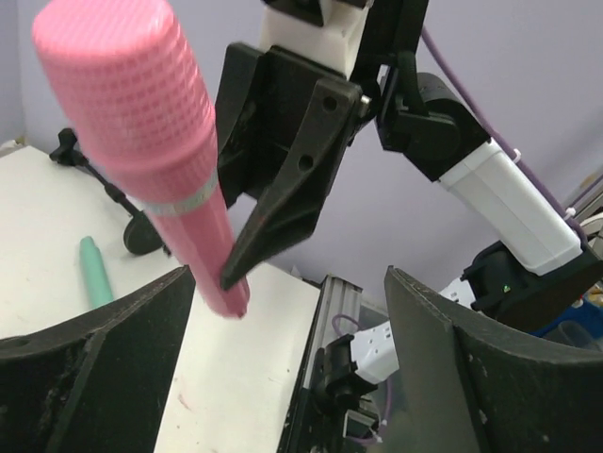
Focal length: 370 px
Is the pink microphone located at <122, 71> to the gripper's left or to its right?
left
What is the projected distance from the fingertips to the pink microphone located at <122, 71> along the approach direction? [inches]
0.4 in
